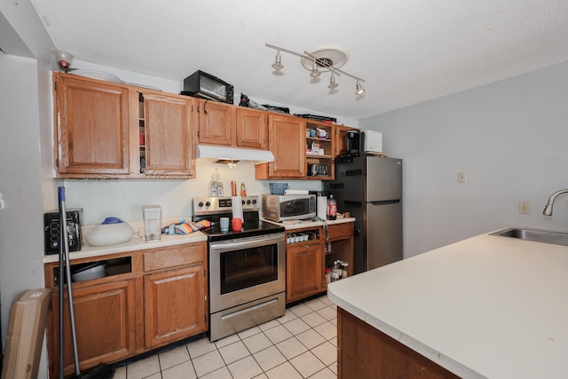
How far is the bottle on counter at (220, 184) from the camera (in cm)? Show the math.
Edge pixels: (218, 170), (220, 197)
Real size ≈ 29.4 cm
Size in the image = √((220 - 218)² + (197 - 170)²) = 27 px
Focal length ≈ 230 px
Distance from the camera = focal length · real size / size in the image = 230 · 29.4 / 27 = 250.4 cm
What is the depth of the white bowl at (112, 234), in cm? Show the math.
Edge pixels: (85, 237), (134, 232)
Real size ≈ 35.3 cm
Size in the image = √((134 - 85)² + (237 - 232)²) = 49 px
Distance from the camera = focal length · real size / size in the image = 230 · 35.3 / 49 = 165.7 cm
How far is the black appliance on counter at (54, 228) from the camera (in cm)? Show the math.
Edge pixels: (56, 211), (56, 254)
Real size ≈ 27.0 cm
Size in the image = 254 - 211 = 43 px
Distance from the camera = focal length · real size / size in the image = 230 · 27.0 / 43 = 144.4 cm
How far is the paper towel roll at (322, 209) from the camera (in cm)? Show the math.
Edge pixels: (322, 195), (321, 219)
Real size ≈ 28.2 cm
Size in the image = √((322 - 321)² + (219 - 195)²) = 24 px
Distance from the camera = focal length · real size / size in the image = 230 · 28.2 / 24 = 270.2 cm
